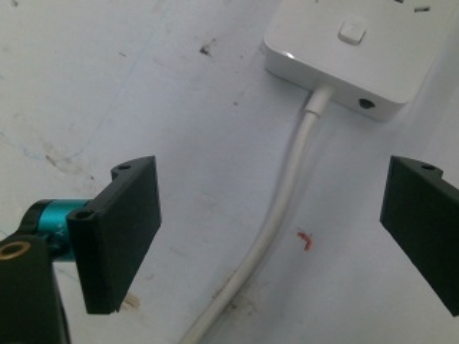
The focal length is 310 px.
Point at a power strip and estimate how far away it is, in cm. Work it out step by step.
Position in the image: (359, 46)
Edge pixels: (267, 60), (432, 60)
Apparent size = 432 − 267 = 165 px
Physical size ≈ 8.6 cm
Distance = focal length × physical size / apparent size = 310 × 8.6 / 165 = 16.2 cm
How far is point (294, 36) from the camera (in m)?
0.169
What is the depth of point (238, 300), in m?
0.178
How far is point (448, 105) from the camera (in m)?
0.182
